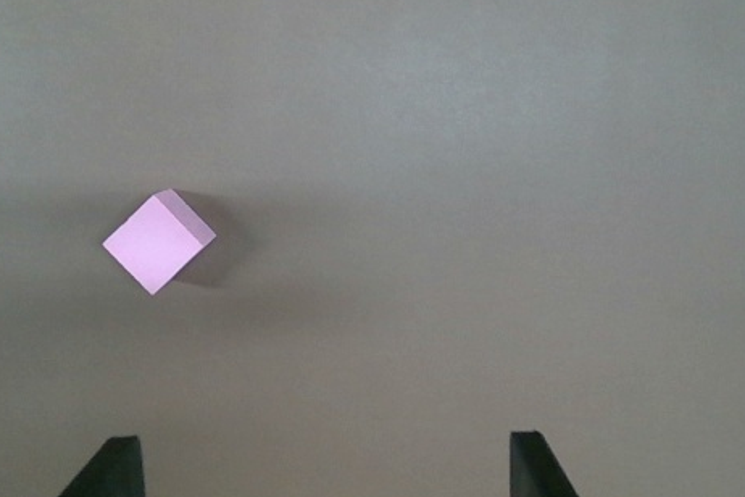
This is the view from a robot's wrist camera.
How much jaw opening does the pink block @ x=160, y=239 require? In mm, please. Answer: Roughly 73 mm
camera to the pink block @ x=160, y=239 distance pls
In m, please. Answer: Roughly 0.515 m
